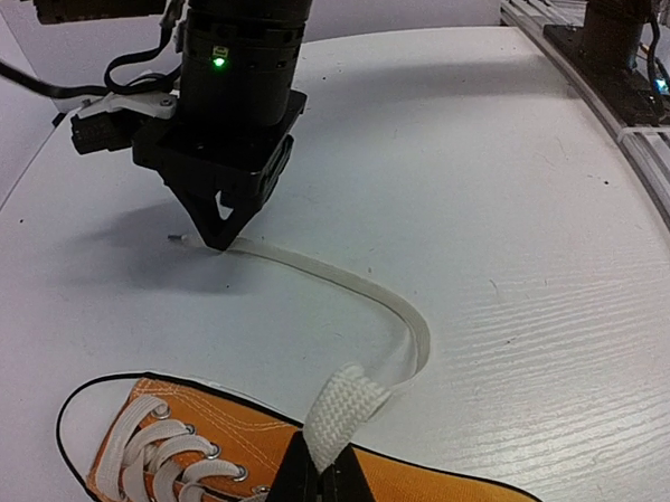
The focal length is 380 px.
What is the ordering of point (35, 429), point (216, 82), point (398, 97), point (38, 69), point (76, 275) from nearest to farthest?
point (216, 82) < point (35, 429) < point (76, 275) < point (398, 97) < point (38, 69)

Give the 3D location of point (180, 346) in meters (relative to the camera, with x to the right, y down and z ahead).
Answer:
(-0.095, 0.059, 0.217)

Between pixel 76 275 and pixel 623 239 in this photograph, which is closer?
pixel 623 239

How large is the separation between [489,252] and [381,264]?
0.219 ft

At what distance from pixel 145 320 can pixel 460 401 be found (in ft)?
0.659

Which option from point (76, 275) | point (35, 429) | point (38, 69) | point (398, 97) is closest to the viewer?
point (35, 429)

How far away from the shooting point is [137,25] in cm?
44.7

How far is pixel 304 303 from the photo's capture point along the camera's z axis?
0.726ft

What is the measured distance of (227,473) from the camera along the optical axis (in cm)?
12.3

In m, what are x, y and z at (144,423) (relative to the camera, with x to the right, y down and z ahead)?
(-0.082, 0.075, 0.140)

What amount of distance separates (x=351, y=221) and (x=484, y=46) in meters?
0.303

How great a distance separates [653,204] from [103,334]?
41.3 centimetres

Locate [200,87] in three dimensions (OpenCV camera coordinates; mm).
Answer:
(-60, -74, 155)

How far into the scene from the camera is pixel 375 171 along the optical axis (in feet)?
0.909

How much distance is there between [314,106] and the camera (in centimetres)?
34.5

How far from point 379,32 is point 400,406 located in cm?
44.1

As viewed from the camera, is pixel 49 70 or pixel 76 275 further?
pixel 49 70

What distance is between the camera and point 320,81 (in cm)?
37.6

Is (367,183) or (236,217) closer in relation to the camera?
(236,217)

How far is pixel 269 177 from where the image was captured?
174mm

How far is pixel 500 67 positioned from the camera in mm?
345

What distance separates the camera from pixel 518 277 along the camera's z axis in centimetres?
20.6

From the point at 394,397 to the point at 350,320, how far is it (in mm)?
50
